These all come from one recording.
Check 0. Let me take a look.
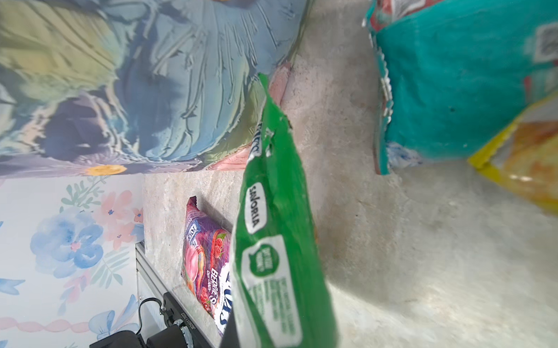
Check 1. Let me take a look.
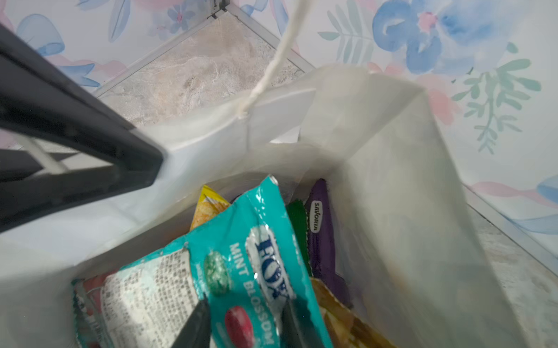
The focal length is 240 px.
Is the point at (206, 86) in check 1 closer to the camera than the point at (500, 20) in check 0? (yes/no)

No

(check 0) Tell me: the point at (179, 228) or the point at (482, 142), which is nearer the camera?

The point at (482, 142)

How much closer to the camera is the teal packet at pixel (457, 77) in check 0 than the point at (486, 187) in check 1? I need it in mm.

292 millimetres

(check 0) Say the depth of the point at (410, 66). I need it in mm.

127 millimetres

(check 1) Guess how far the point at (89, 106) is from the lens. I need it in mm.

64 millimetres

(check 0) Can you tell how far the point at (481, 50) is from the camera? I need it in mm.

109 millimetres

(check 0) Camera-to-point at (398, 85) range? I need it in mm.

134 millimetres

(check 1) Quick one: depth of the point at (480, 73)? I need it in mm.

325 millimetres

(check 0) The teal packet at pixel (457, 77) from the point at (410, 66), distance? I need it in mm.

20 millimetres

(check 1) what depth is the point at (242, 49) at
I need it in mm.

458 millimetres

